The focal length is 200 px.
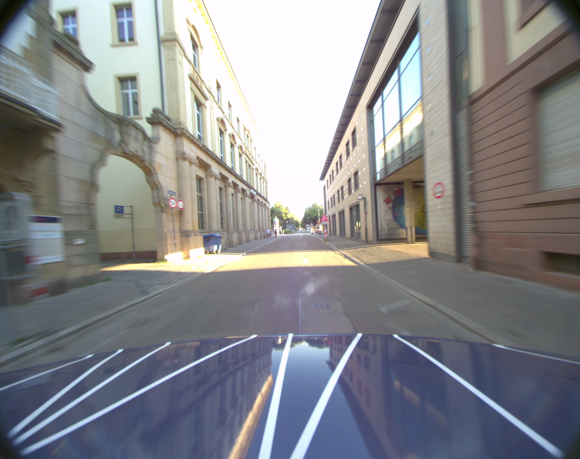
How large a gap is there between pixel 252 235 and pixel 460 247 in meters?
21.7

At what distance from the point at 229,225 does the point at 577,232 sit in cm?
1857

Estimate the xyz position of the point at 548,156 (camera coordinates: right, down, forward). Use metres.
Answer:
(5.17, -1.50, 4.09)

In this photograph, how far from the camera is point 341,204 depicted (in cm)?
2439

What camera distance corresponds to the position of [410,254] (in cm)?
966

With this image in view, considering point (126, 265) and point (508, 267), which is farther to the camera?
point (126, 265)

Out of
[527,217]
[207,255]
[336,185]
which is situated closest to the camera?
[527,217]

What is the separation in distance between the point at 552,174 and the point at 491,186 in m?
1.04

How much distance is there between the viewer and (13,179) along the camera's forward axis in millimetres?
4593

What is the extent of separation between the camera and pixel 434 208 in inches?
289

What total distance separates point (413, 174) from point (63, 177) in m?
14.8

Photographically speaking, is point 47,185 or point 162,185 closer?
point 47,185

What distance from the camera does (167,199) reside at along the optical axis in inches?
418

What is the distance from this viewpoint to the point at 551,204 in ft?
12.6

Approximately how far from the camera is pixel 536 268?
416cm

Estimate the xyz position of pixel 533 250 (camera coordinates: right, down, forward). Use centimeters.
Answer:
(502, 39, 421)

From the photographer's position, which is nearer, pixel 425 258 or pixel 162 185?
pixel 425 258

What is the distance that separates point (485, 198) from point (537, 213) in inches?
48.4

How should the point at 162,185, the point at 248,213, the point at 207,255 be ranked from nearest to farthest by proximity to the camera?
the point at 162,185 < the point at 207,255 < the point at 248,213

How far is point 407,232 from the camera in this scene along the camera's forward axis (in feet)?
44.0

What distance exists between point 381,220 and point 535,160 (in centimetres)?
986

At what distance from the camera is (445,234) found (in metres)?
6.89

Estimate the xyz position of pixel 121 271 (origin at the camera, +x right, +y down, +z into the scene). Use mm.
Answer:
(-7500, 1757, 8997)
